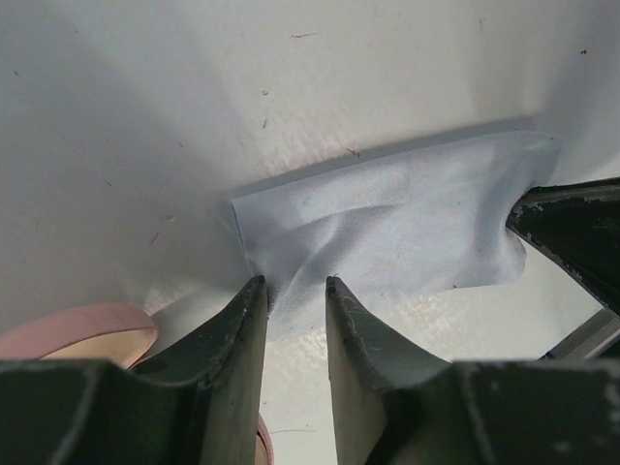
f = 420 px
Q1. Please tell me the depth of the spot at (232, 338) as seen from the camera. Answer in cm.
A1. 8.8 cm

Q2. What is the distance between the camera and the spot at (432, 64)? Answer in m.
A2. 0.139 m

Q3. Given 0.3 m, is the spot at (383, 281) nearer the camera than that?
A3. yep

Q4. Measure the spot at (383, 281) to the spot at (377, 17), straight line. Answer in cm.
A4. 10.0 cm

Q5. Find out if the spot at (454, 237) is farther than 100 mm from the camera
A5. yep

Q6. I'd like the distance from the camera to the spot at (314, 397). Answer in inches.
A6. 7.7 in

